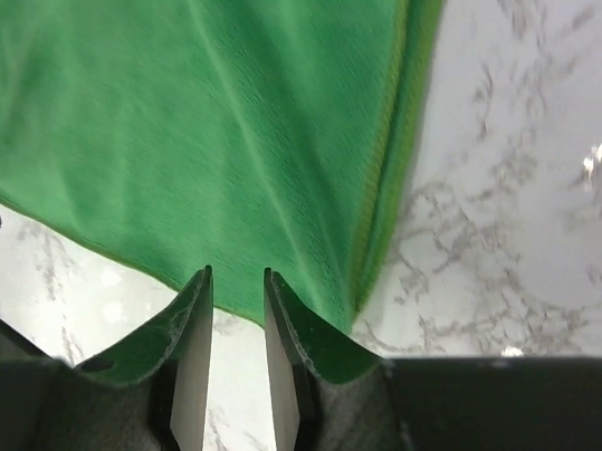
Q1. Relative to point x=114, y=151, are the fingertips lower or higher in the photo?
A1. Lower

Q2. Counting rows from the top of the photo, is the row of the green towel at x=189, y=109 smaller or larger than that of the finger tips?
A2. Smaller

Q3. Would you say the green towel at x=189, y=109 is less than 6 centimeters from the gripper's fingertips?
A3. No

